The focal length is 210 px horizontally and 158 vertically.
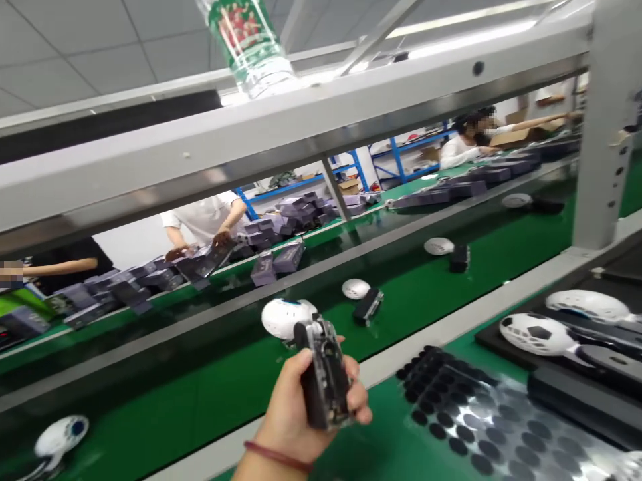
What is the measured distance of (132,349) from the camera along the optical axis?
510mm

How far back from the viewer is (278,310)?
0.839ft

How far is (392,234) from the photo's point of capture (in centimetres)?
92.9

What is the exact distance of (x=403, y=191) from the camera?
5.442 ft

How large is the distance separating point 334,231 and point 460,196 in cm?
62.8

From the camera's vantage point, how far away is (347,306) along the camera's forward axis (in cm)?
50.6

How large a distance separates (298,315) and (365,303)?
0.26 m

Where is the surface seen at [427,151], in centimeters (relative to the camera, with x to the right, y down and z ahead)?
(190.9, -221.4, 447.2)

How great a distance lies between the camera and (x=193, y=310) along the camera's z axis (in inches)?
37.90

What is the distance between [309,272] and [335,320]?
0.34m

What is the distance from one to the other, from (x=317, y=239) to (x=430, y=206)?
616 millimetres

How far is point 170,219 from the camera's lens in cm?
104.2

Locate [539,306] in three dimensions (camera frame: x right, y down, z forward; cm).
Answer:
(33.0, 13.6, 40.7)

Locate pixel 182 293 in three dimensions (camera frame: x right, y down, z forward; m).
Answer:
(-0.656, 0.338, 0.883)

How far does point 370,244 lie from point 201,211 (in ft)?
3.01

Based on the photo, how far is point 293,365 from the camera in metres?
0.19

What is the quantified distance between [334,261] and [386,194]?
101.9 cm

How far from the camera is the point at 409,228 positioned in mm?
952
